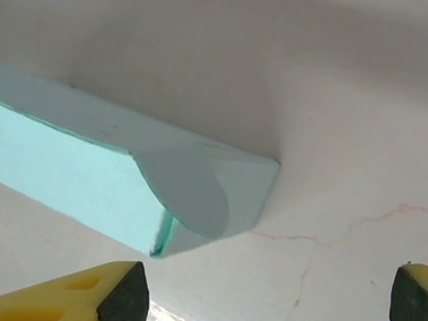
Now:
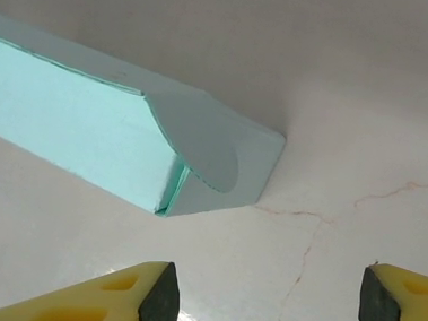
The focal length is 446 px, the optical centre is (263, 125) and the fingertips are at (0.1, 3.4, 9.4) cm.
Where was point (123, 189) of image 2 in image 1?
[119, 232]
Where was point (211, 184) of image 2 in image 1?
[201, 233]
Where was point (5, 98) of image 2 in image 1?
[0, 149]
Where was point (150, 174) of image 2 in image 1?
[144, 217]
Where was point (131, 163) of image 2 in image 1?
[124, 211]
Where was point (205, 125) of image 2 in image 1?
[193, 175]
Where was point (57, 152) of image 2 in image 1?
[52, 200]
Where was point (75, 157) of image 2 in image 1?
[70, 205]
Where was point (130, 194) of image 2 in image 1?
[126, 238]
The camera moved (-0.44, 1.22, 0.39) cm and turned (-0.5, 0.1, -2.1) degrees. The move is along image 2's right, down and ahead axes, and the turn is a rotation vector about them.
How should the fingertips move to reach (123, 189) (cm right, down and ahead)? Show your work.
Same point in image 1: (119, 232)
Lens distortion: small
With the camera's turn undone = (119, 232) rotated by (0.5, -0.1, 2.1) degrees = (115, 223)
Parallax in y = 223 - 189 = 34 px
Pixels from centre = 223 - 125 = 98 px
Depth = (focal length * move down - pixels from centre * move ahead) / parallax = (446 * 1.22 - 98 * 0.39) / 34 = (544.12 - 38.22) / 34 = 505.9 / 34 = 14.9 cm
Right of the camera = (x - centre x) * depth / focal length = (123 - 263) * 14.9 / 446 = -4.7 cm
Down from the camera = (y - centre y) * depth / focal length = (189 - 125) * 14.9 / 446 = 2.1 cm
Offset = (right, down, depth) - fingertips = (-4.7, 2.1, 14.9) - (0.1, 3.4, 9.4) = (-4.8, -1.3, 5.5) cm
If I closed now, would that point be between the fingertips? no
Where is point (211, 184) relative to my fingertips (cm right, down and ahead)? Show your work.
Same point in image 1: (201, 233)
Lens distortion: small
With the camera's turn undone = (201, 233) rotated by (0.5, -0.1, 2.1) degrees = (196, 227)
Parallax in y = 227 - 184 = 43 px
Pixels from centre = 227 - 125 = 102 px
Depth = (focal length * move down - pixels from centre * move ahead) / parallax = (446 * 1.22 - 102 * 0.39) / 43 = (544.12 - 39.78) / 43 = 504.34 / 43 = 11.7 cm
Right of the camera = (x - centre x) * depth / focal length = (211 - 263) * 11.7 / 446 = -1.4 cm
Down from the camera = (y - centre y) * depth / focal length = (184 - 125) * 11.7 / 446 = 1.5 cm
Offset = (right, down, depth) - fingertips = (-1.4, 1.5, 11.7) - (0.1, 3.4, 9.4) = (-1.5, -1.9, 2.3) cm
If I closed now, would that point be between the fingertips? no
